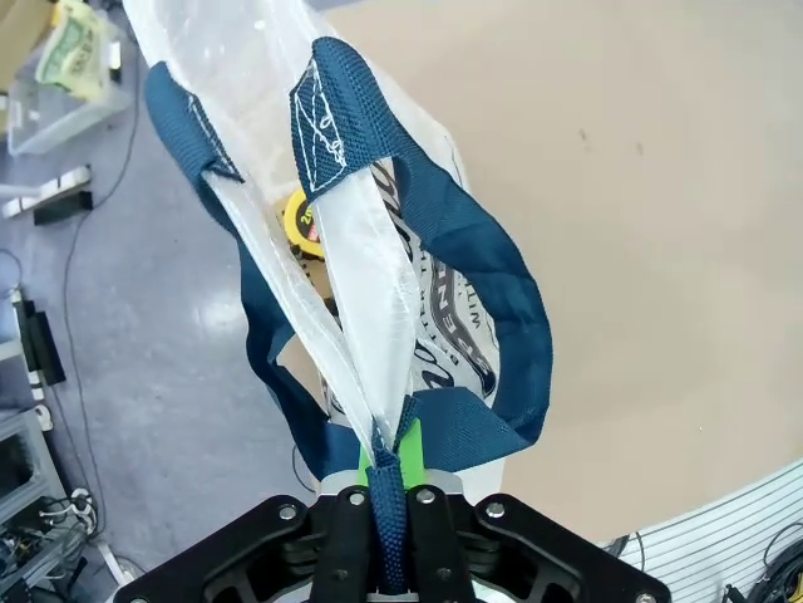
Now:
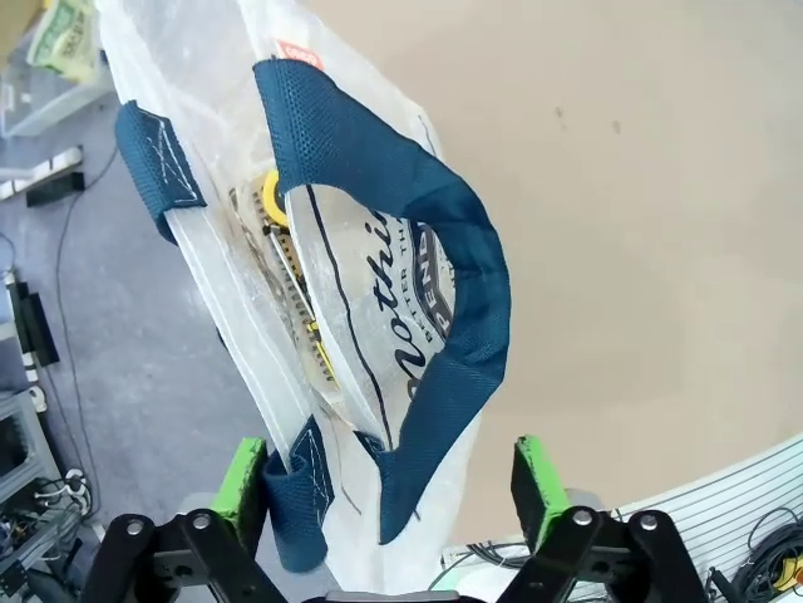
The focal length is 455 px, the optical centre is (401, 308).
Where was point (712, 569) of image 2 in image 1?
[728, 587]
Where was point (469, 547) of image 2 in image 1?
hidden
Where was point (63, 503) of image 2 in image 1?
[68, 522]
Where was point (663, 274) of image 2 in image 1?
[683, 295]
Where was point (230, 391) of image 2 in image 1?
[239, 413]
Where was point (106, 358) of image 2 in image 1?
[113, 379]
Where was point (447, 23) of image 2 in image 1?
[466, 42]
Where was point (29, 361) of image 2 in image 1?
[35, 379]
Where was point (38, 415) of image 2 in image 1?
[44, 434]
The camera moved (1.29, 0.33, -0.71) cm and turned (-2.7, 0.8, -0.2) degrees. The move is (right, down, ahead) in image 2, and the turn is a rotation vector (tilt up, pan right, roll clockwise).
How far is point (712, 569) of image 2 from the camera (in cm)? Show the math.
In image 1: (728, 587)
Lens distortion: too large to triangulate
Depth by eye: about 62.5 cm
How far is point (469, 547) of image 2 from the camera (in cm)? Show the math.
In image 1: hidden, so can't triangulate
Depth by eye: about 61.3 cm
